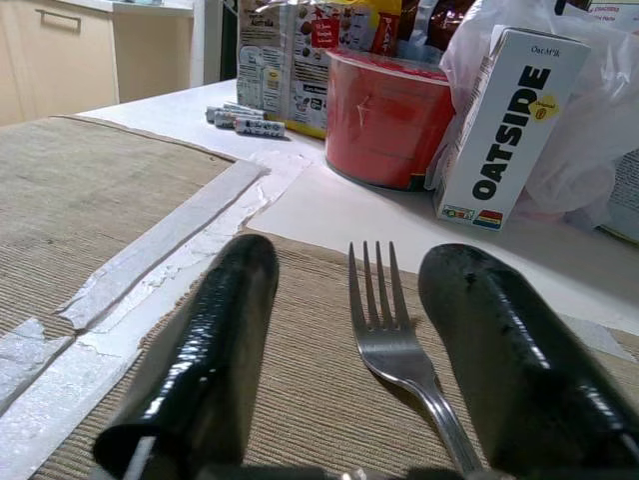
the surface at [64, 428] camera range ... 107 mm
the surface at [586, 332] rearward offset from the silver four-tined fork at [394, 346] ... 30 mm
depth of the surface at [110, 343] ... 135 mm
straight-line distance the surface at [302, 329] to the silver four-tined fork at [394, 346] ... 37 mm
